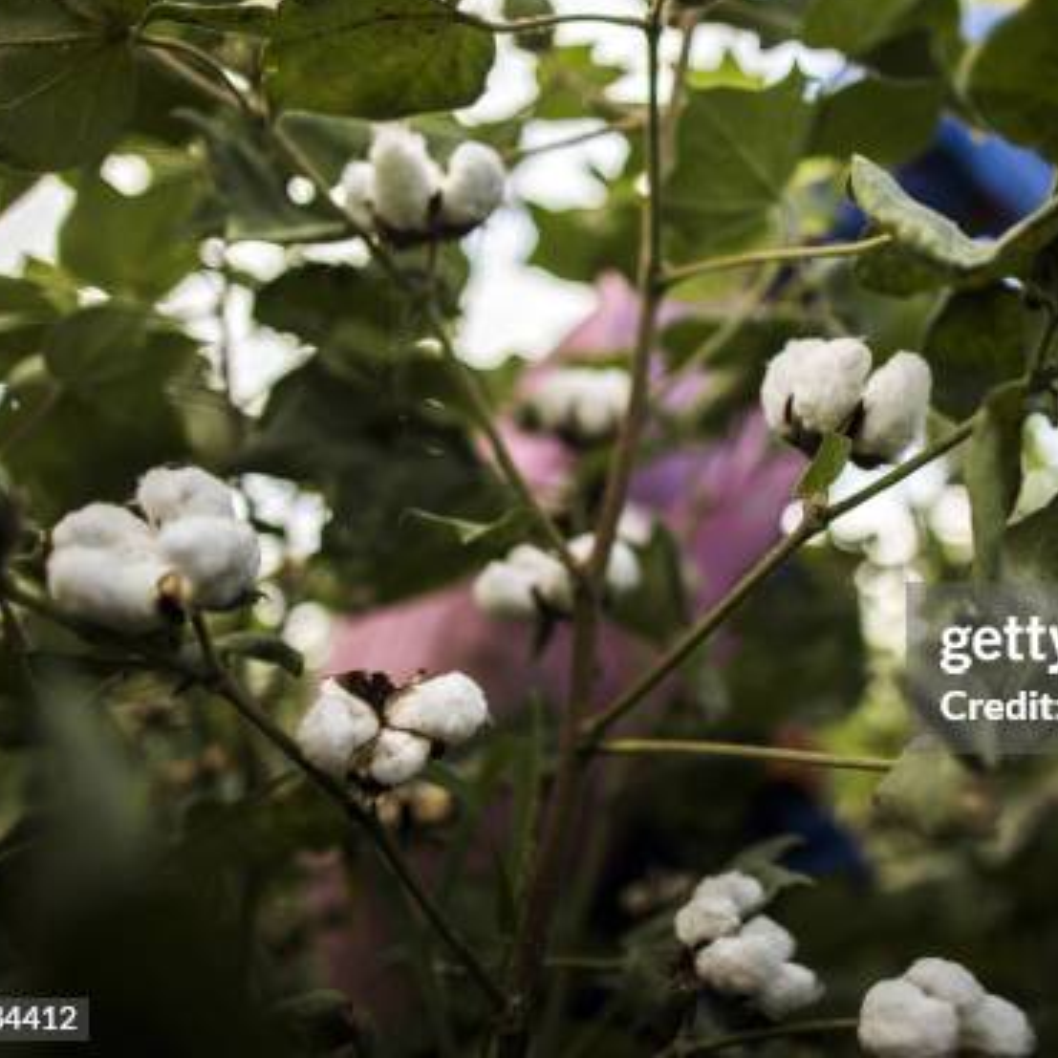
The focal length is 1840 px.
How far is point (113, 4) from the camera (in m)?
0.609
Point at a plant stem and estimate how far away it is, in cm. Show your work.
Position in the image: (354, 818)
Edge pixels: (196, 612), (503, 1007)
Size in the image = √((503 − 196)² + (1007 − 612)²) = 500 px
Actual size ≈ 14.9 cm
Distance = focal length × actual size ÷ size in the image = 1840 × 14.9 ÷ 500 = 54.8 cm
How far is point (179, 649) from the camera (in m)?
0.554
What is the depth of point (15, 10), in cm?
59.4
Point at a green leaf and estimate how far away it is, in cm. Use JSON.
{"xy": [953, 245], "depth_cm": 53.9}
